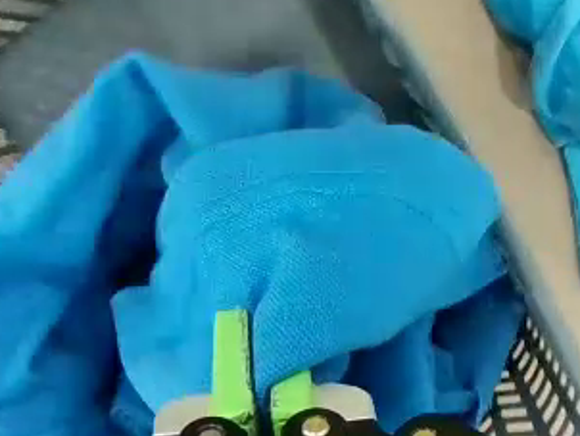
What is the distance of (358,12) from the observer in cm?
33.1

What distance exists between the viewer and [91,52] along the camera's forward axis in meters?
0.355

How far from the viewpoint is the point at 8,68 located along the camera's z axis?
1.191 feet

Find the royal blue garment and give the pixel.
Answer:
[298,219]

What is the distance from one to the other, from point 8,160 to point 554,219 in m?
0.294

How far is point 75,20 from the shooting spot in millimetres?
352

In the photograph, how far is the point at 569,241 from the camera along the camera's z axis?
13.70 inches

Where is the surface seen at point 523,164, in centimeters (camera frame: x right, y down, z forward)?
(12.0, -2.6, 34.2)

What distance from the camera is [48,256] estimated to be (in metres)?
0.267

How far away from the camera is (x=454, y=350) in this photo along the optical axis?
28.8 centimetres

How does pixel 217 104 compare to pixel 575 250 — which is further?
pixel 575 250

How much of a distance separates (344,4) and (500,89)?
8.9 centimetres

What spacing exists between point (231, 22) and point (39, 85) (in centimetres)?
11.5

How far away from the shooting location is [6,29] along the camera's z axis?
0.337 meters

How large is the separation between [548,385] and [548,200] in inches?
3.88

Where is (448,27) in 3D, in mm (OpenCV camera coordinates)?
(80, -94, 332)
